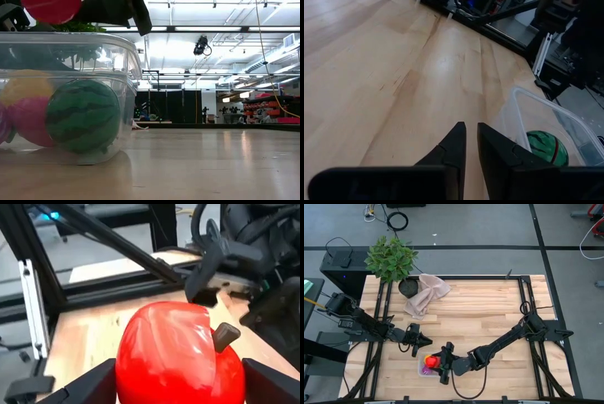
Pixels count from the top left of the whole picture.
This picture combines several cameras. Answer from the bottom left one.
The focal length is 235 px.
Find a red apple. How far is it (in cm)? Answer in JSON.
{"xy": [178, 369], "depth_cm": 8.2}
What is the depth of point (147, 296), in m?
0.445
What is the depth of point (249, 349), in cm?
31.8
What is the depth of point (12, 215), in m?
0.314
